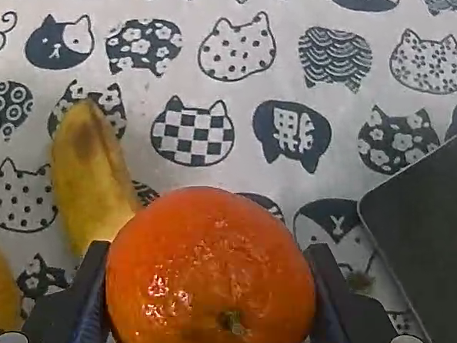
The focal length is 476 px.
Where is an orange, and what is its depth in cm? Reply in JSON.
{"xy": [211, 289], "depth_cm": 8.5}
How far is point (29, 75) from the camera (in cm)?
24.5
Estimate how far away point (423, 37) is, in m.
0.227
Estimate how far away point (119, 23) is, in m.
0.249
